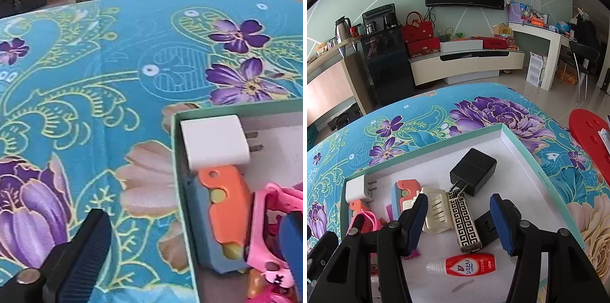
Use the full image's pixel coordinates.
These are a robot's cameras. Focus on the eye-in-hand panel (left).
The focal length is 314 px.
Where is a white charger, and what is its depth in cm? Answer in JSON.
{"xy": [218, 142], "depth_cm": 21.0}
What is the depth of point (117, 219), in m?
0.199
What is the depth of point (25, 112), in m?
0.244
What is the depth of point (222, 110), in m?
0.229
